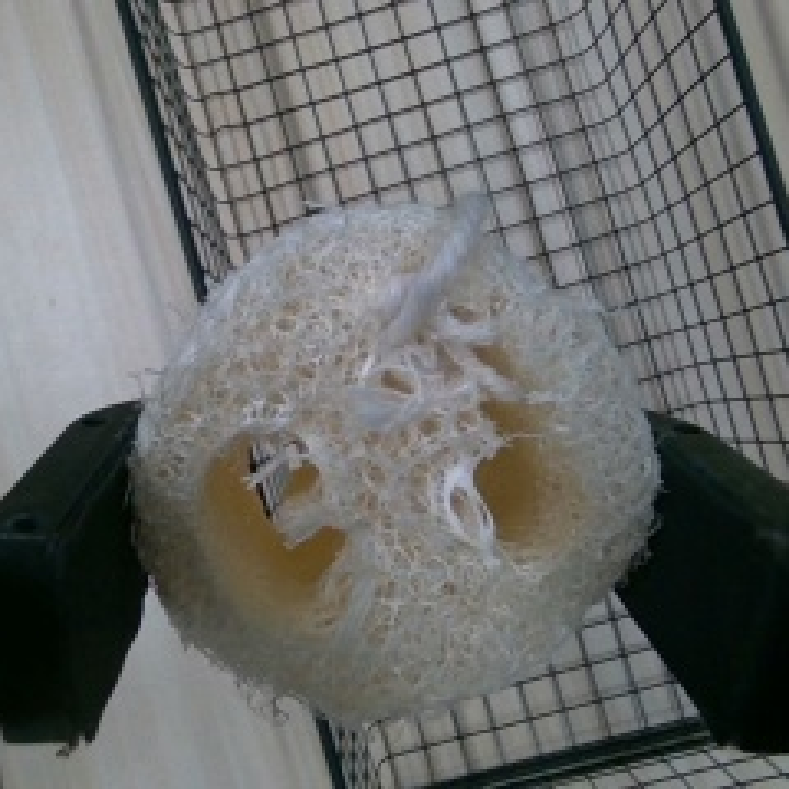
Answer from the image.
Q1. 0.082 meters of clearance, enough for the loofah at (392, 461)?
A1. yes

